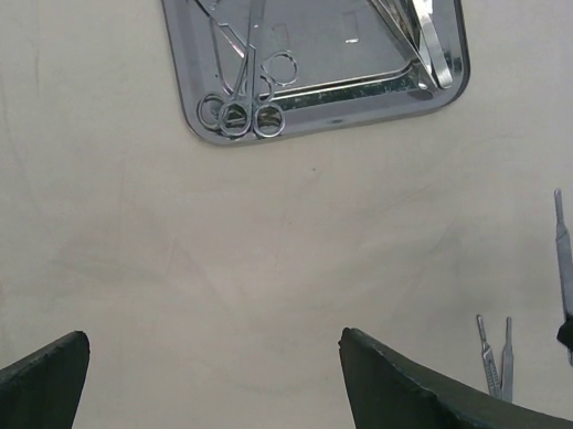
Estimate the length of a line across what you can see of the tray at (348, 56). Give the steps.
Physical size ≈ 25.1 cm
Edges: (176, 70), (468, 70)
Apparent size = 468 - 176 = 292 px
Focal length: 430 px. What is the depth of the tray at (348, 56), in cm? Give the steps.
Distance = focal length · physical size / apparent size = 430 · 25.1 / 292 = 37.0 cm
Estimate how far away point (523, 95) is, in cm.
37.3
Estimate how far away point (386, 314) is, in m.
0.37
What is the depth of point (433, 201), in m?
0.37
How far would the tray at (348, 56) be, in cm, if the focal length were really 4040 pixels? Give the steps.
Distance = focal length · physical size / apparent size = 4040 · 25.1 / 292 = 347.3 cm
